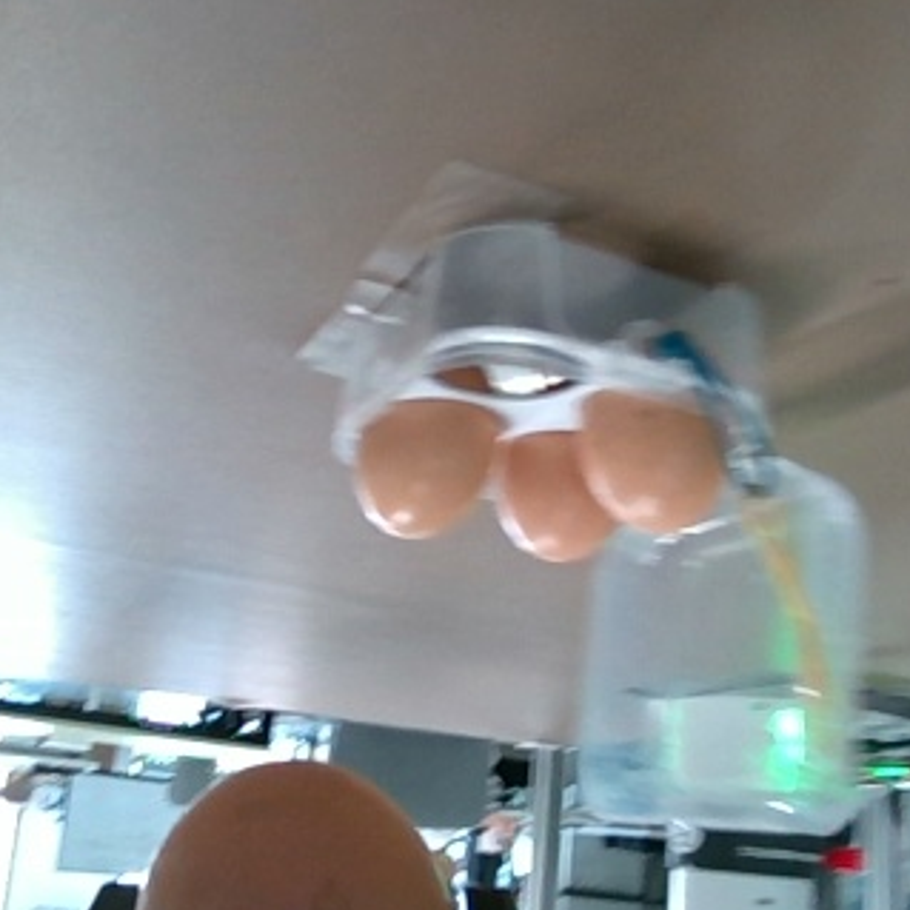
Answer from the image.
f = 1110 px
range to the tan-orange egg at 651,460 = 28.1 centimeters
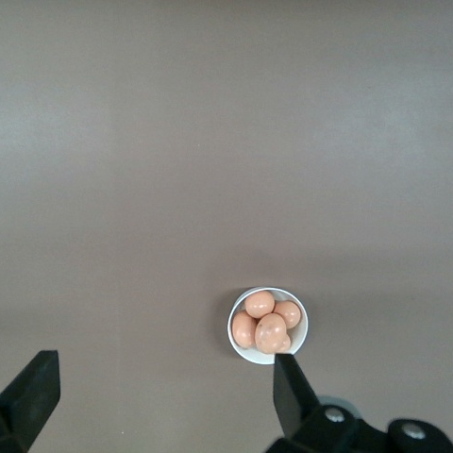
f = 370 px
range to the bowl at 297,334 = 55.1 centimeters
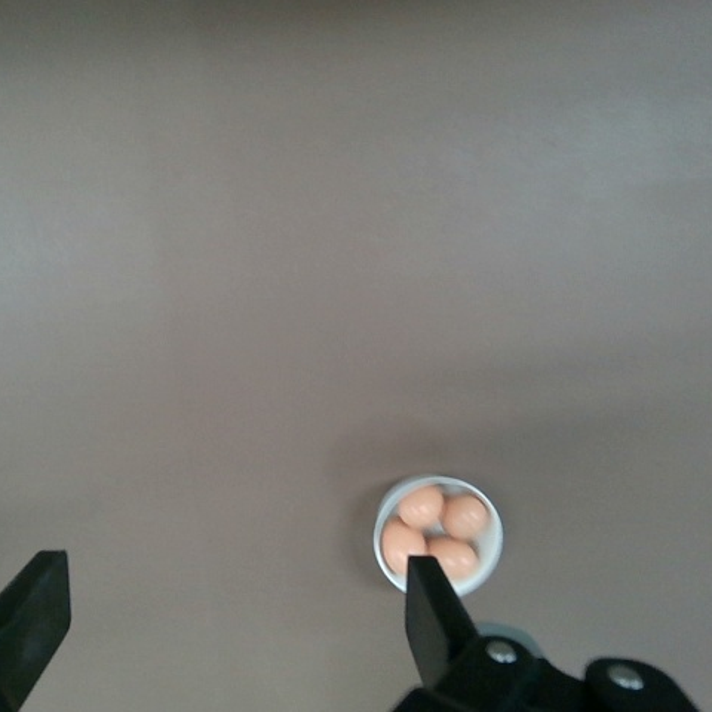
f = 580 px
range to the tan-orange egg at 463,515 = 53.3 centimeters
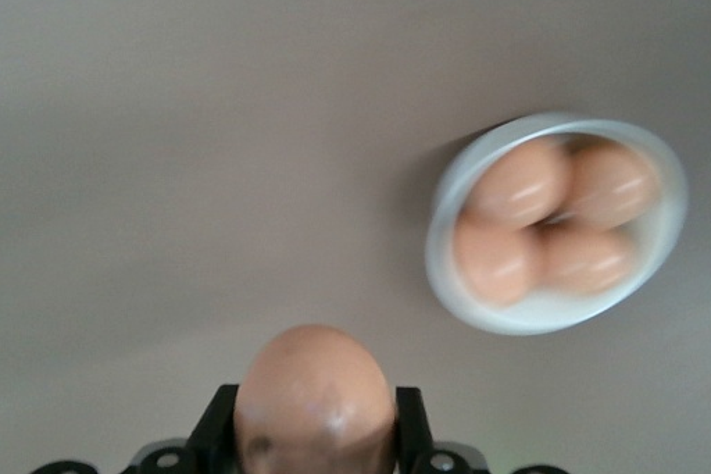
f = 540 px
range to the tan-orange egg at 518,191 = 24.4 centimeters
